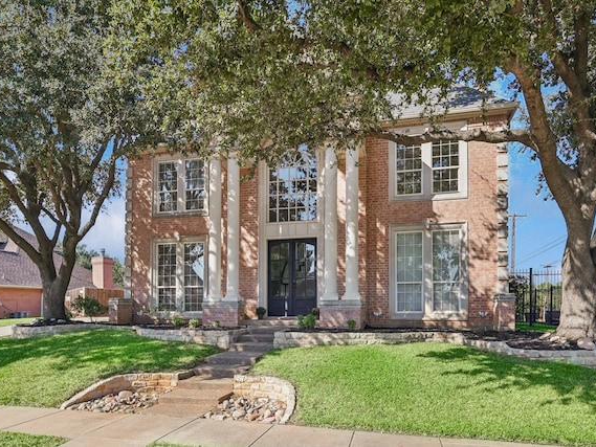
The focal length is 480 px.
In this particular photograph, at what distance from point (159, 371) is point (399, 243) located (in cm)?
734

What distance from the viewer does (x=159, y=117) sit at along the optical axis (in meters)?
12.3

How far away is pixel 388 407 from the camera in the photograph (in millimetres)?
7013

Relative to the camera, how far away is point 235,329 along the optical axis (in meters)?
12.0

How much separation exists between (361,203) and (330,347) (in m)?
4.73

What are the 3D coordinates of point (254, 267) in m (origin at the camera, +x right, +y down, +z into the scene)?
(-1.32, 1.32, 14.33)

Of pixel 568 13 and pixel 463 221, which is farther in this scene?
pixel 463 221

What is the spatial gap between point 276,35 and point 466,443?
20.5 ft

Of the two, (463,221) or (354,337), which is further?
(463,221)

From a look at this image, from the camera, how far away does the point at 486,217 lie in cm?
1259

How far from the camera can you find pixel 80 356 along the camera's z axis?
33.8ft

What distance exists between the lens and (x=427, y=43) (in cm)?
794

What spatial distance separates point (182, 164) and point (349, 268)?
675 cm

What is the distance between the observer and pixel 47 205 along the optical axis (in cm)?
1712

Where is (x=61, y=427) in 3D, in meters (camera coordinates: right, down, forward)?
(-3.42, 2.95, 6.92)

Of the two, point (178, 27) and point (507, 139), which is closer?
point (178, 27)

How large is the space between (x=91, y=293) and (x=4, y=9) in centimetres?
1550

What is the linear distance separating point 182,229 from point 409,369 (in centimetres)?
932

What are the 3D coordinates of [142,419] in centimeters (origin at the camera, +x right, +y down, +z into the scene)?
(-237, 299, 730)

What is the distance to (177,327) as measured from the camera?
13331 millimetres

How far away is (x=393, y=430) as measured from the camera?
6454 millimetres

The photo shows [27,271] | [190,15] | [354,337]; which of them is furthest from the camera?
[27,271]

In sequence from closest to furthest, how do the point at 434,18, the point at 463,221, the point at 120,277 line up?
the point at 434,18
the point at 463,221
the point at 120,277
